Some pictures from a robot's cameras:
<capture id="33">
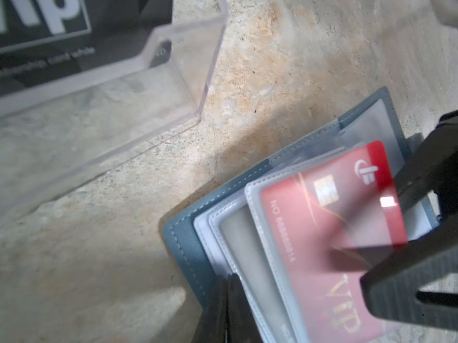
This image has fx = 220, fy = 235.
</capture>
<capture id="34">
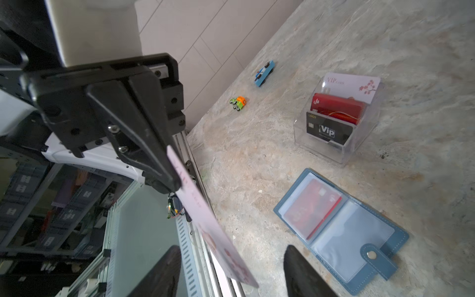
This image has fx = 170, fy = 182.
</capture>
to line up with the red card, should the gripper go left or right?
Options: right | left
right
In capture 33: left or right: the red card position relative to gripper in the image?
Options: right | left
right
